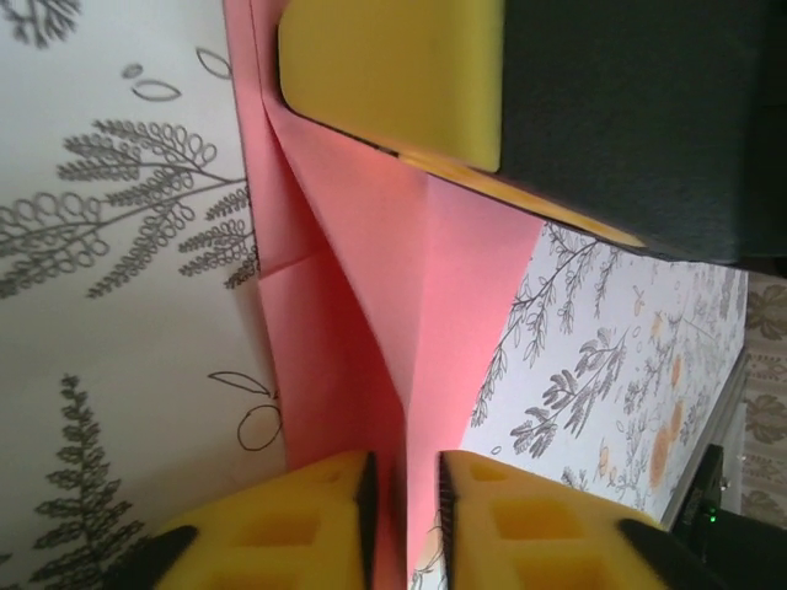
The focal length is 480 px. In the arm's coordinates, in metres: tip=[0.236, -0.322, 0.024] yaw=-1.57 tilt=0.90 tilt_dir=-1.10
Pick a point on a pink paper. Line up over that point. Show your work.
Pink paper: at (395, 267)
Spot straight below the gripper: (394, 466)
Gap right in the image ≈ 0.006 m
Gap up in the image ≈ 0.040 m
Image right, in the arm's axes = (cos(yaw), sin(yaw)) = (cos(-1.57), sin(-1.57)) = (0.001, -1.000)
Image up, in the arm's axes = (-sin(yaw), cos(yaw)) = (1.000, 0.001)
Move = gap right × image right + gap up × image up = 0.006 × (0.001, -1.000) + 0.040 × (1.000, 0.001) = (0.040, -0.006) m
New position = tip + move = (0.236, -0.322) + (0.040, -0.006) = (0.276, -0.328) m
Length of the move = √(0.040² + (-0.006)²) = 0.040 m
Lined up already (within 0.02 m)? 0.040 ≥ 0.02, so no
